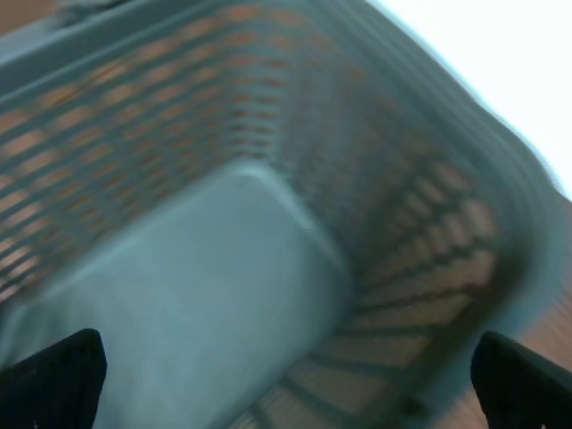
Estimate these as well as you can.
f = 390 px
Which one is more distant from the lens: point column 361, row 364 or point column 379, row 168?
Point column 379, row 168 is farther.
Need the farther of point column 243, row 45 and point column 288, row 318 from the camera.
Point column 288, row 318 sits farther back.
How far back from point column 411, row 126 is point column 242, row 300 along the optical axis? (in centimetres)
About 14.6cm.
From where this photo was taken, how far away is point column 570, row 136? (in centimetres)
Maybe 47.8cm.
